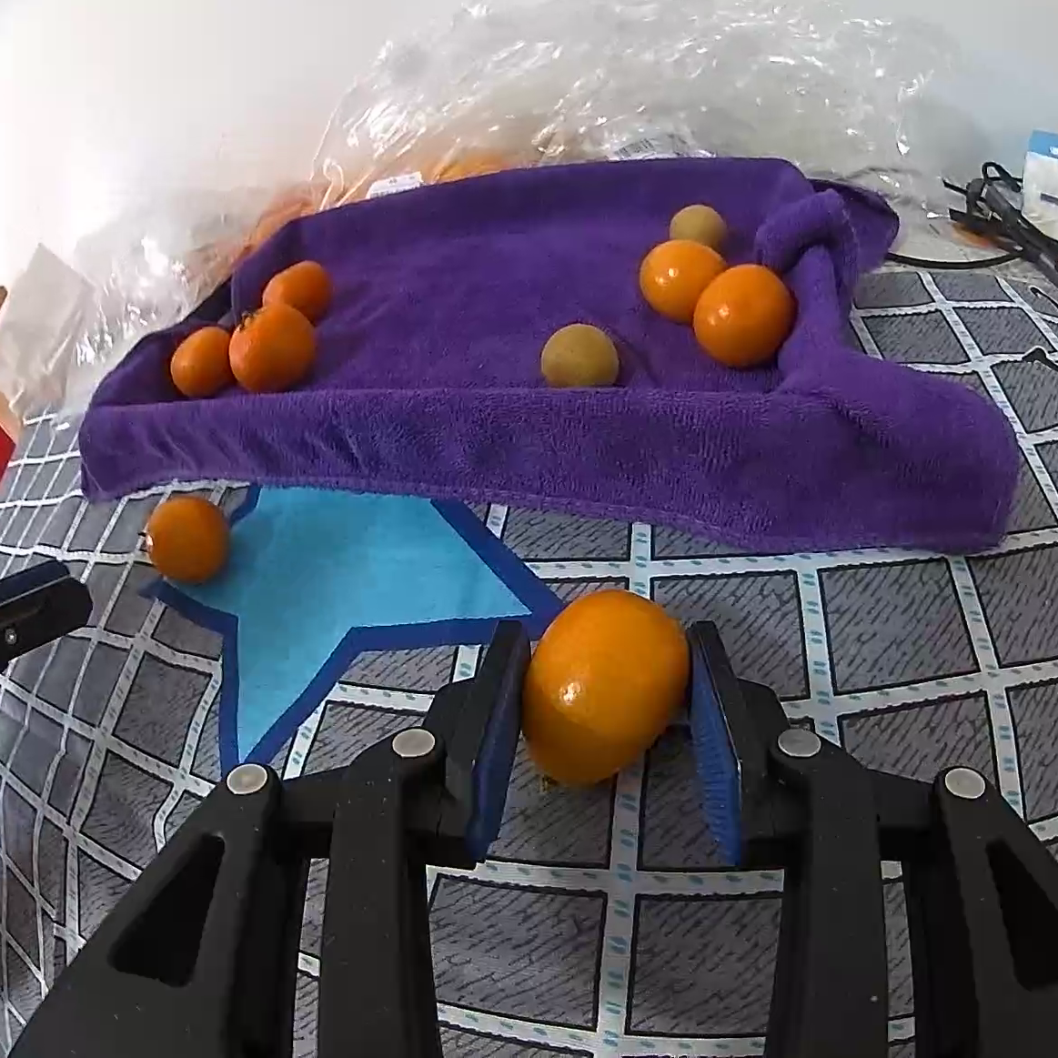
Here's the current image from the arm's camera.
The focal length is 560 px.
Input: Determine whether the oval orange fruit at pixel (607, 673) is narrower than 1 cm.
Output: No.
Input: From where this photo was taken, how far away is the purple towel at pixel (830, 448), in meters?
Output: Roughly 0.124 m.
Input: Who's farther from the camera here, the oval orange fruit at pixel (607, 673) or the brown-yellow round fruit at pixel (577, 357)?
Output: The brown-yellow round fruit.
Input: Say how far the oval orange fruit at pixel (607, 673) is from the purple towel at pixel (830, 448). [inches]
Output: Roughly 2.8 in.
